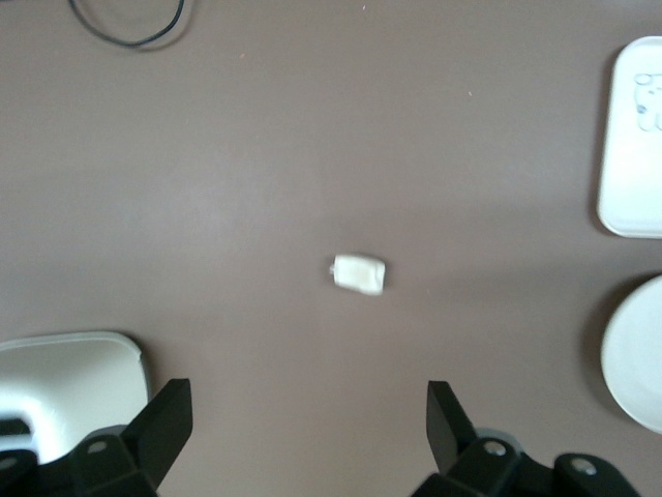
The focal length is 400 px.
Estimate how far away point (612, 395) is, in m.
0.494
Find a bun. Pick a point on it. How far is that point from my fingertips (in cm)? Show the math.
Where the fingertips would meet: pixel (309, 404), depth ≈ 16.4 cm
Bun: pixel (359, 274), depth ≈ 47.8 cm
Forward = object depth − fingertip depth = 47.8 − 16.4 = 31.4 cm
Right of the fingertips ≈ 4.0 cm
Down from the fingertips ≈ -3.6 cm
Total distance = √(forward² + right² + down²) = √(31.4² + 4.0² + (-3.6)²) = 31.9 cm
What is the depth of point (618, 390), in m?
0.477
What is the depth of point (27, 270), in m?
0.529
